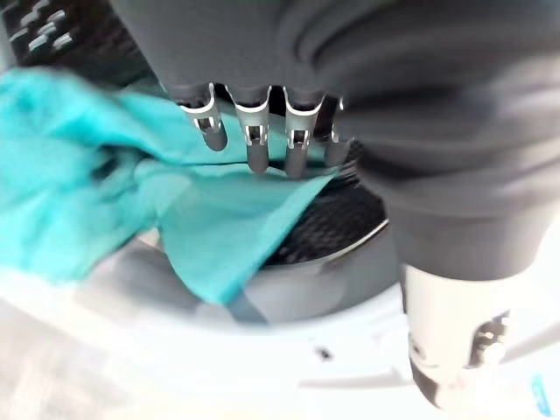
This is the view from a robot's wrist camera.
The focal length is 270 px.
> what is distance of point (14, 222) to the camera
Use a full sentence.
The photo places point (14, 222) at a depth of 17.2 cm.
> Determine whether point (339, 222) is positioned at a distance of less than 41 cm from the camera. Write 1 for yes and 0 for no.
1
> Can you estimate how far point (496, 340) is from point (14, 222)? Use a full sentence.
In the real scene, point (14, 222) and point (496, 340) are separated by 25.1 cm, point to point.
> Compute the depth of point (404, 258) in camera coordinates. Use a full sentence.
Point (404, 258) is at a depth of 7.5 cm.
